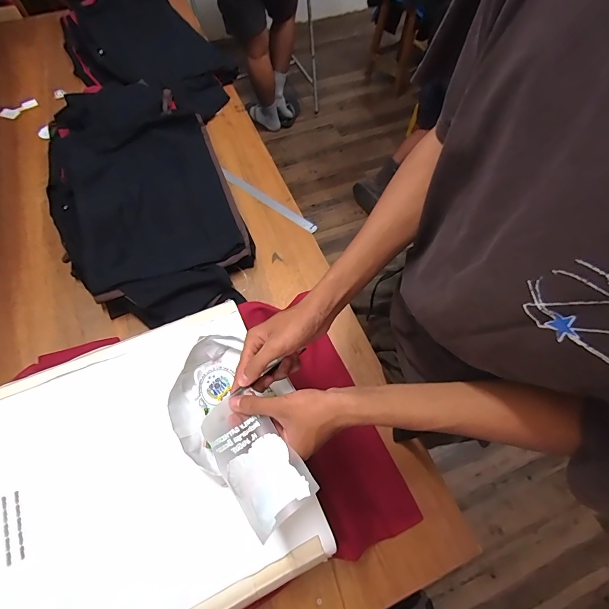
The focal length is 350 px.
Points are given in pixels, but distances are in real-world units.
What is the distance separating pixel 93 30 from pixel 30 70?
0.231m

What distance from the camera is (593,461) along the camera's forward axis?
297mm

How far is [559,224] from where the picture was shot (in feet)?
0.729

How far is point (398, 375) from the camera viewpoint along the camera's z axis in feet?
1.922

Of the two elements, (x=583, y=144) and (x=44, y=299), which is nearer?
(x=583, y=144)

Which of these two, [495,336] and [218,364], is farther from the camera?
[218,364]

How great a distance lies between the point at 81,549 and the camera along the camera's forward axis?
17.39 inches

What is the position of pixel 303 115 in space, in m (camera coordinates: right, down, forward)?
(-0.005, -1.232, 2.252)

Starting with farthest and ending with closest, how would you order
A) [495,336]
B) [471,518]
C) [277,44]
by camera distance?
[277,44], [471,518], [495,336]

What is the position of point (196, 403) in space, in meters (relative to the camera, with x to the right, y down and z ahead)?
(-0.159, 0.145, 0.508)

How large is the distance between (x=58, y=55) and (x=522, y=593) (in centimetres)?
238.1

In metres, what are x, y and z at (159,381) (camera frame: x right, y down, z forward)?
(-0.230, 0.122, 0.545)

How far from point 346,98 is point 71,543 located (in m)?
2.641

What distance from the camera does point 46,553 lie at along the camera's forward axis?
17.09 inches

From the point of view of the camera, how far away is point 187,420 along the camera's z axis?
0.502 metres

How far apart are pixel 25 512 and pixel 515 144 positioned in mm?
678

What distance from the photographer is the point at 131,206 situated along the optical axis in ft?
2.673

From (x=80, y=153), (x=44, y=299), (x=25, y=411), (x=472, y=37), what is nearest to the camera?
(x=472, y=37)

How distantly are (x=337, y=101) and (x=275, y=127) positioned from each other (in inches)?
20.61

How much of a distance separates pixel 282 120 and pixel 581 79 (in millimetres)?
2202

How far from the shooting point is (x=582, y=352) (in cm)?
22.9

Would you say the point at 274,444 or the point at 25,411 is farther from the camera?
the point at 25,411

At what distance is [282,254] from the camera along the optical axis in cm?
83.8
